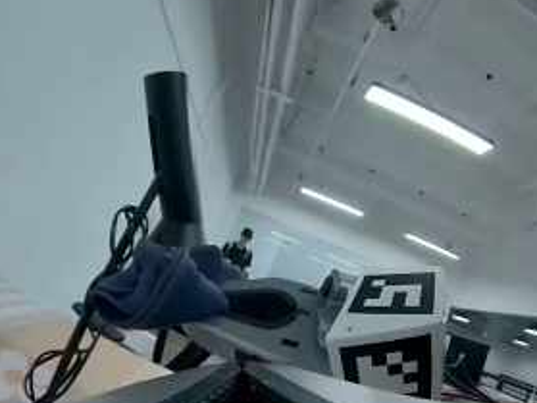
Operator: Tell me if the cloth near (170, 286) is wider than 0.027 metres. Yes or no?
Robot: Yes
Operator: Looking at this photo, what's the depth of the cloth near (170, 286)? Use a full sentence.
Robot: The z-distance from the camera to the cloth near (170, 286) is 0.206 metres.
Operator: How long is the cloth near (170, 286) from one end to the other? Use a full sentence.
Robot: The span of the cloth near (170, 286) along its longest direction is 0.093 metres.
